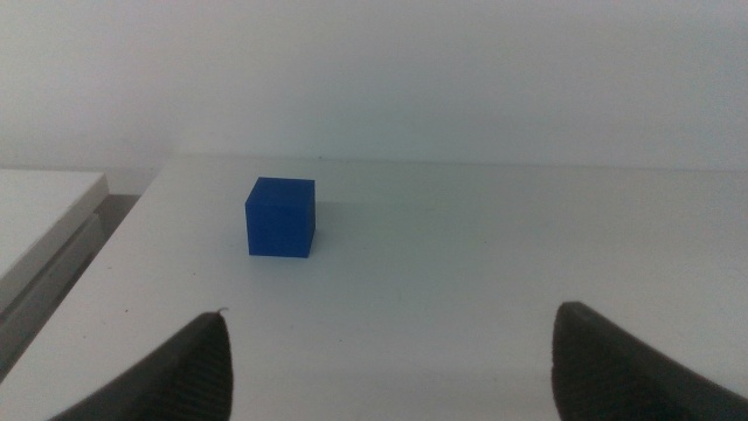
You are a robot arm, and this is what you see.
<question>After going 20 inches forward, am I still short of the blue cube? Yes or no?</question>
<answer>No</answer>
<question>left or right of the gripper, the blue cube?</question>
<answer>left</answer>
